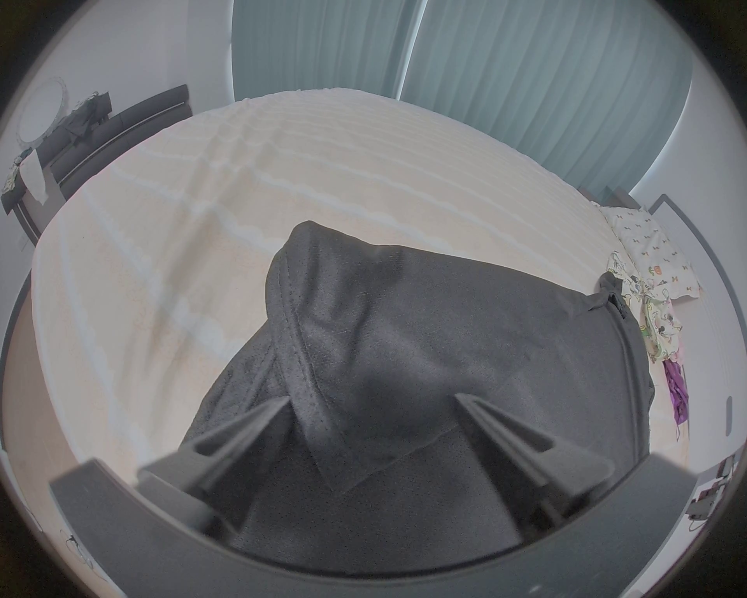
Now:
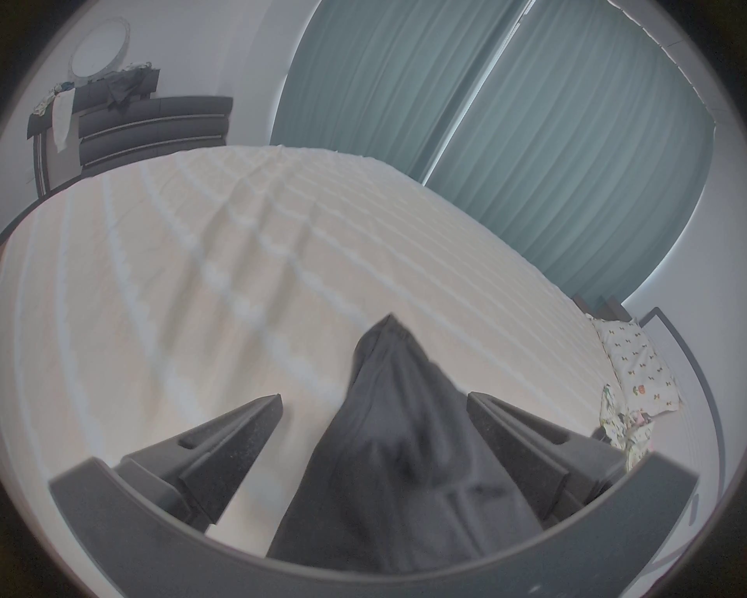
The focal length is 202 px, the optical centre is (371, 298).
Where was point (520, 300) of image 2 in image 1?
[496, 167]
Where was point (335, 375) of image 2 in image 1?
[304, 182]
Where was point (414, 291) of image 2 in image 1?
[372, 149]
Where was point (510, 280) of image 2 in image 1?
[487, 155]
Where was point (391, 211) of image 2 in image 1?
[355, 115]
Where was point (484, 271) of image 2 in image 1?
[453, 146]
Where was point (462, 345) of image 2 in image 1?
[417, 174]
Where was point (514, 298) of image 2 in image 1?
[489, 164]
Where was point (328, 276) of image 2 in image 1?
[298, 148]
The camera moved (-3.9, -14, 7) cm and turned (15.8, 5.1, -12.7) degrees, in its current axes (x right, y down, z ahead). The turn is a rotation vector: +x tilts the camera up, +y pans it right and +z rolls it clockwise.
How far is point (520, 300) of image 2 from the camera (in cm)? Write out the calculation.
In image 1: (496, 167)
Lens distortion: too large to triangulate
Depth by eye ≈ 43.3 cm
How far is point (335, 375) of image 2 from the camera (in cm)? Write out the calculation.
In image 1: (304, 182)
Lens distortion: too large to triangulate
Depth by eye ≈ 14.4 cm
